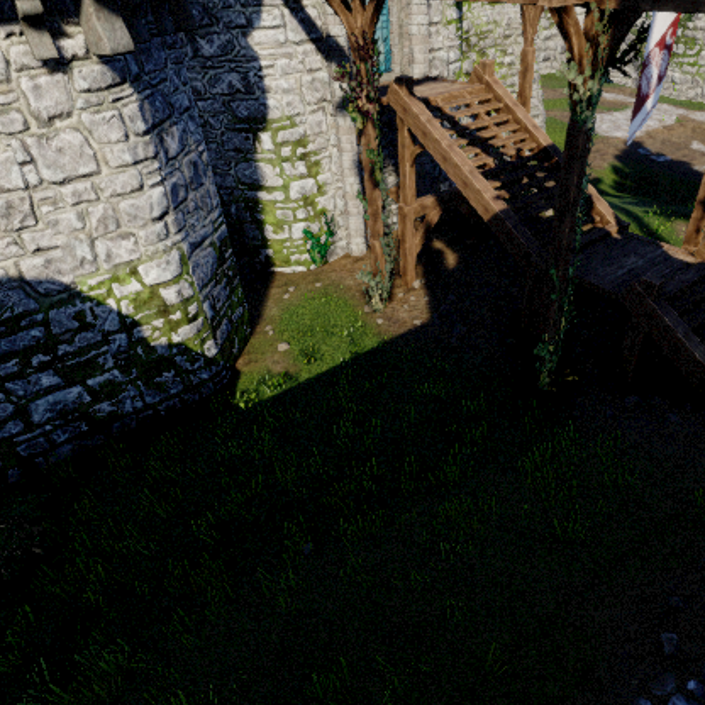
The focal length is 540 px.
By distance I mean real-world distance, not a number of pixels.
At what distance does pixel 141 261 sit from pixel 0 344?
295cm

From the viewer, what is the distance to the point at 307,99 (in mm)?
16718

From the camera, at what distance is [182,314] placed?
501 inches

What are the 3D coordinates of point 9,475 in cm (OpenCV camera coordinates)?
(-711, 264, 1199)

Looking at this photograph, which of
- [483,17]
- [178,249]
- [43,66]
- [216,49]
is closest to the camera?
[43,66]

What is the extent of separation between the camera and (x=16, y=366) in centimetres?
1123

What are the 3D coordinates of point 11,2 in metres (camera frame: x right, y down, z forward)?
(-4.95, -5.08, 9.23)

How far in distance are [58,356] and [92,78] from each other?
5.10 metres

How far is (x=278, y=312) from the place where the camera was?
17022mm

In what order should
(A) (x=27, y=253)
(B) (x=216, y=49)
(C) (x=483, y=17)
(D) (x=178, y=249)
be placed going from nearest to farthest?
(A) (x=27, y=253), (D) (x=178, y=249), (B) (x=216, y=49), (C) (x=483, y=17)

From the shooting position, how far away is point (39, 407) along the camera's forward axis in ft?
38.7

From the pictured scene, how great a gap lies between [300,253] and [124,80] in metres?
8.73

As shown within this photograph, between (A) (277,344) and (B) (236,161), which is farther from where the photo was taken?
(B) (236,161)

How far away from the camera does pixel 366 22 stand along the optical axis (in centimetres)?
1267

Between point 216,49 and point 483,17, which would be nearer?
point 216,49

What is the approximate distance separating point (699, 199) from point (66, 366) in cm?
1509

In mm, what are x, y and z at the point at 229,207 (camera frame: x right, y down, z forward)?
(-3775, -4485, 18339)

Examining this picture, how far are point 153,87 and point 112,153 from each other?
166 cm

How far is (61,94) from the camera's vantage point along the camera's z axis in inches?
393

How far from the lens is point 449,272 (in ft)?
58.1

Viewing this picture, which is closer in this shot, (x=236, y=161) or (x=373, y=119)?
(x=373, y=119)

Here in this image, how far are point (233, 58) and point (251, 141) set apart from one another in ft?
6.72

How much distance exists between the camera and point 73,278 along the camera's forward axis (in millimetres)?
11183
